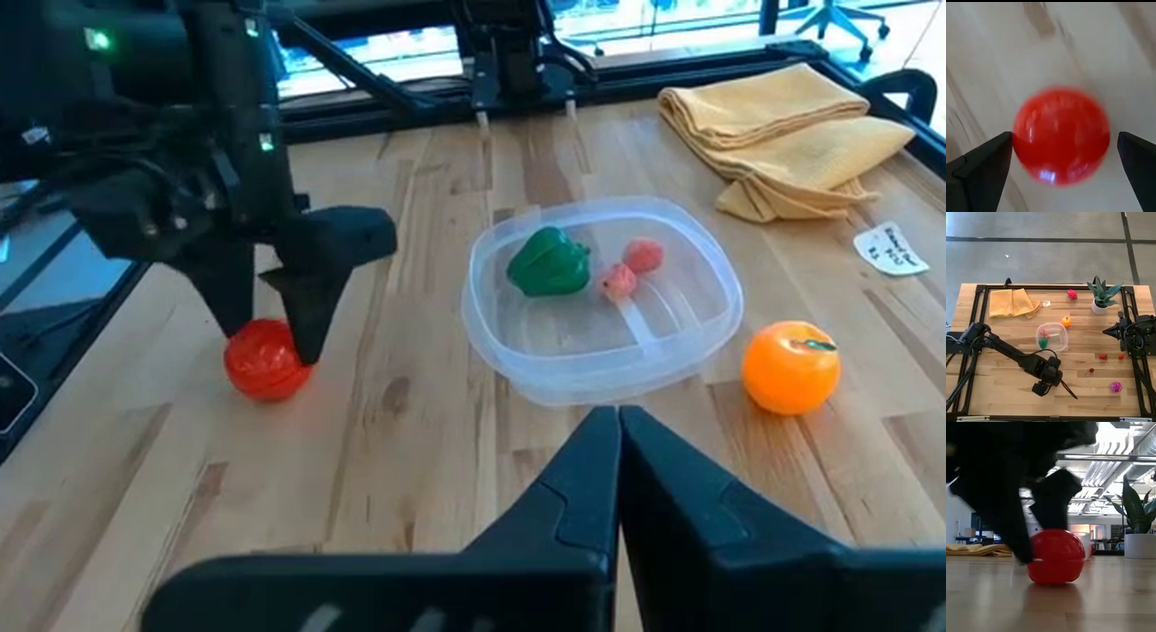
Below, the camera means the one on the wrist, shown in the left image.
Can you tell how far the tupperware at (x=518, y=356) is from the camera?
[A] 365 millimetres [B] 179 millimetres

[A] 365 millimetres

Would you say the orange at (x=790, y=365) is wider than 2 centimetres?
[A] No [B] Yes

[B] Yes

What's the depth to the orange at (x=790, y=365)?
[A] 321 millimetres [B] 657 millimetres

[A] 321 millimetres

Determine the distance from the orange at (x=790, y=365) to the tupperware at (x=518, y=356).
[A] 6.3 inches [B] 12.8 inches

[A] 6.3 inches

